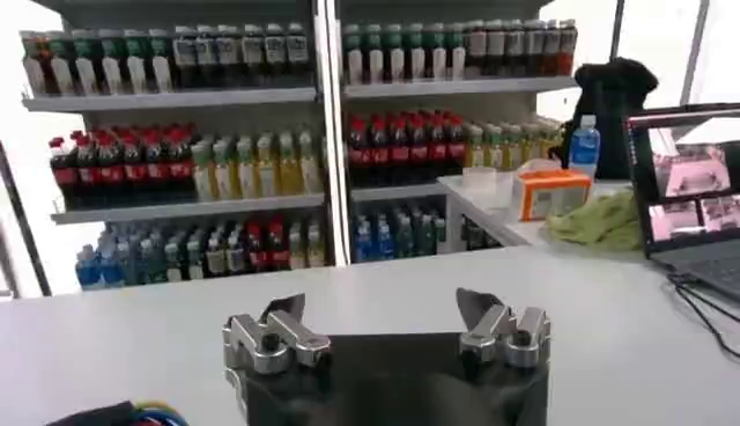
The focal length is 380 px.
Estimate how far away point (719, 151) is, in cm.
66.4
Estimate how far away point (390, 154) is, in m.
1.381
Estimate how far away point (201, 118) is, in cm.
154.3
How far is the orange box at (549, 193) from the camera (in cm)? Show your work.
Real size ~ 15.5 cm
Edge pixels: (512, 196), (587, 192)
Size in the image = sqrt((587 - 512)**2 + (196 - 192)**2) = 75 px
Distance = focal length * real size / size in the image = 380 * 15.5 / 75 = 78.5 cm
